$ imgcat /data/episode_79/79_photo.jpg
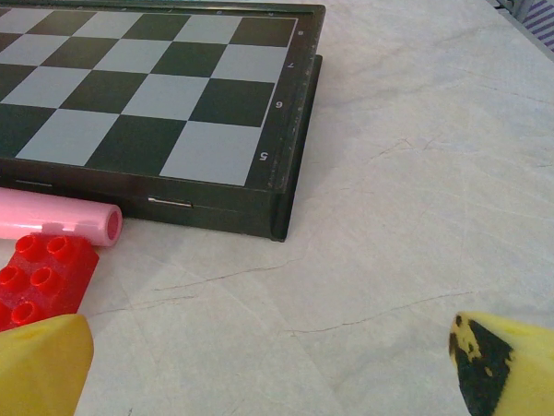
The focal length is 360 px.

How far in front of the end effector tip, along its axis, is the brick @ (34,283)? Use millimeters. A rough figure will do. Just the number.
53
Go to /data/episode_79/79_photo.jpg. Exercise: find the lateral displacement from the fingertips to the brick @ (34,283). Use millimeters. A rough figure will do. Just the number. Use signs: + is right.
-100
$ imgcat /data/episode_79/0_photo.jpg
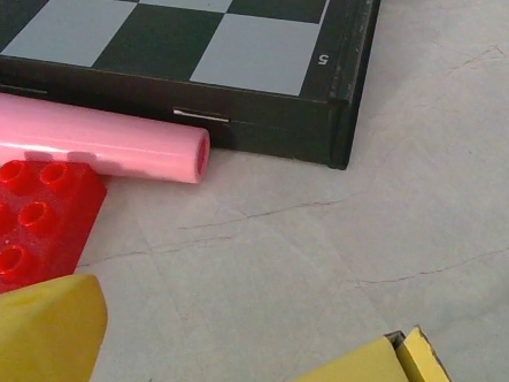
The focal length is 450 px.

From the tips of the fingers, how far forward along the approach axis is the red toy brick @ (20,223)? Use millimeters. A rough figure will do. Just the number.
53
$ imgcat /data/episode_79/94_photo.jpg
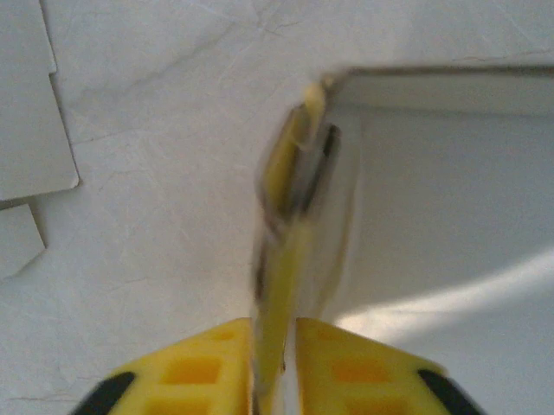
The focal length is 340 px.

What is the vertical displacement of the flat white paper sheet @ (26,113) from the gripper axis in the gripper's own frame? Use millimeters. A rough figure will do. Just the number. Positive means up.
51
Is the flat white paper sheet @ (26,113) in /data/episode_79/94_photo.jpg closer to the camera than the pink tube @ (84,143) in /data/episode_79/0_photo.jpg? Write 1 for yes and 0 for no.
1
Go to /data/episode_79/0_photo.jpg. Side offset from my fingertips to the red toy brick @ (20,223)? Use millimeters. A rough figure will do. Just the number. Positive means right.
-103
